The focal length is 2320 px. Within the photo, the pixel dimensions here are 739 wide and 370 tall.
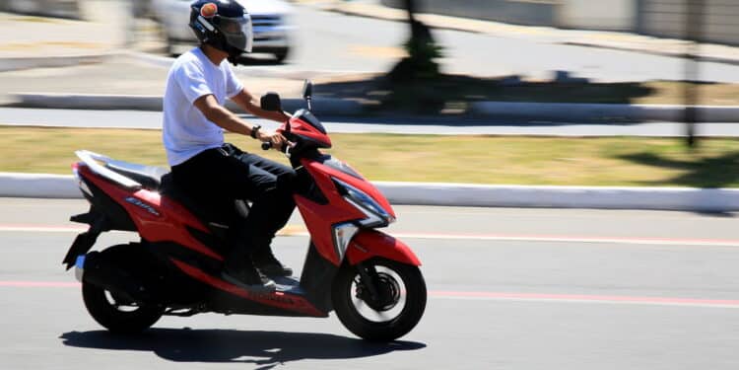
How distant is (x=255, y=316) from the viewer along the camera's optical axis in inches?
493

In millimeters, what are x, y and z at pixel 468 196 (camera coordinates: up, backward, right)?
(-99, -19469, 832)

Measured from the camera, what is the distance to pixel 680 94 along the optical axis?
105 ft

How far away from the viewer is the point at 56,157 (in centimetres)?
2211

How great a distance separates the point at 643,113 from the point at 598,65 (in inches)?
570

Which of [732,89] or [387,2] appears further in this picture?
[387,2]

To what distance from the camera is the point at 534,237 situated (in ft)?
56.0

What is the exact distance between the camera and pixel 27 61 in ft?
127

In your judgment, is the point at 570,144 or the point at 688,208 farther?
the point at 570,144

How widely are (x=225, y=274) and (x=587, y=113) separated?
18120mm

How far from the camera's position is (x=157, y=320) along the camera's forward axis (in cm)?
1186

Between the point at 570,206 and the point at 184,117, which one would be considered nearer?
the point at 184,117

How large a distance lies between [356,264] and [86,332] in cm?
171

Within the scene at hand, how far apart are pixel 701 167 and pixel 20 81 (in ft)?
53.2

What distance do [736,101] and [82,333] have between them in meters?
20.4

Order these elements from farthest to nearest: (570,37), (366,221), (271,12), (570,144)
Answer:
(570,37) → (271,12) → (570,144) → (366,221)

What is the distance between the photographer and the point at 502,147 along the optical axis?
23766 millimetres

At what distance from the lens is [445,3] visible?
69.5 meters

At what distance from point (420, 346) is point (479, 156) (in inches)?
451

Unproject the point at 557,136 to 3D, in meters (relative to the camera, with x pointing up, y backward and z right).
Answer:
(0.53, -25.39, 2.06)

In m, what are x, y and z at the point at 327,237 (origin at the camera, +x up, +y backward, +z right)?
(-0.25, -10.91, -0.20)

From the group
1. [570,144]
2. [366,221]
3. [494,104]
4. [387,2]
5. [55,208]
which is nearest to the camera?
[366,221]

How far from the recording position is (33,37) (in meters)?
49.2
